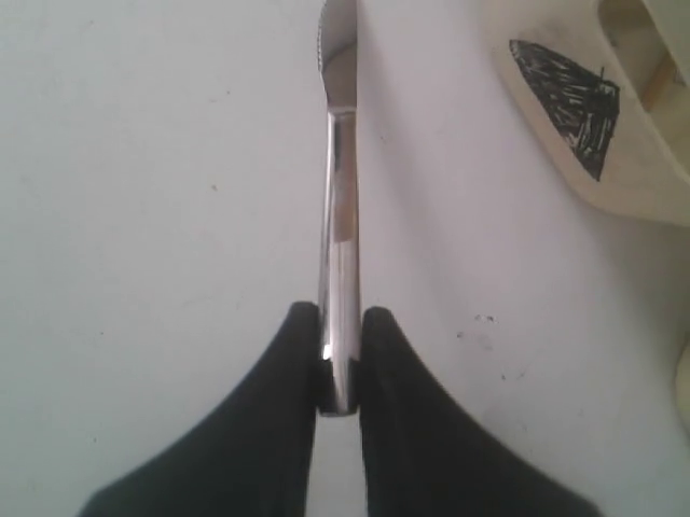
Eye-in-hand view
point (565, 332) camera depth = 296 millimeters
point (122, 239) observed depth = 264 millimeters
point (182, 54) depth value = 270 millimeters
